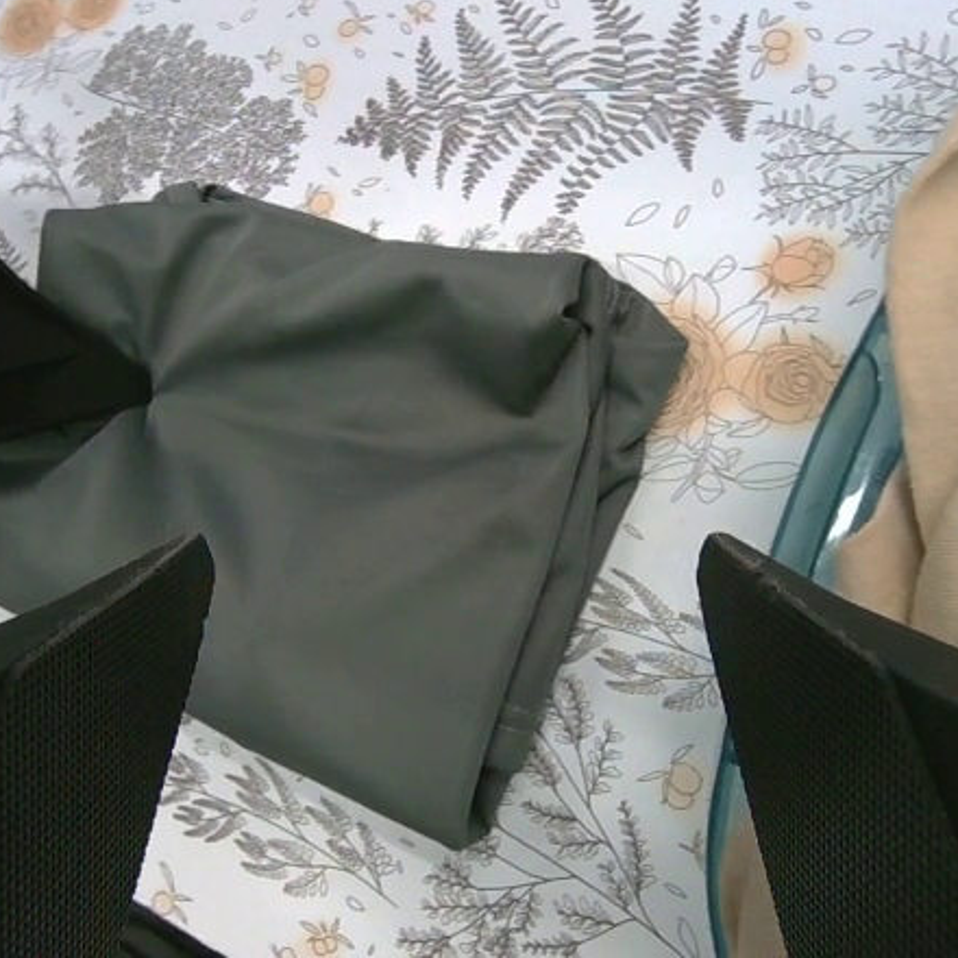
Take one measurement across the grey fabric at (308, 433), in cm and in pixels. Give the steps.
True span ~ 17.5 cm
Opposite edges: (196, 713), (385, 242)
Apparent span = sqrt((385 - 196)**2 + (713 - 242)**2) = 508 px
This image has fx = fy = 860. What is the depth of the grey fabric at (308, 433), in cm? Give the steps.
Distance from the camera = focal length * true span / apparent span = 860 * 17.5 / 508 = 29.6 cm
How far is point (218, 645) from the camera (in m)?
0.284
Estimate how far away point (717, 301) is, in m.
0.281
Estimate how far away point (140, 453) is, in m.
0.319
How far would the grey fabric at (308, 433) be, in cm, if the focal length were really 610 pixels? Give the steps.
Distance from the camera = focal length * true span / apparent span = 610 * 17.5 / 508 = 21.0 cm
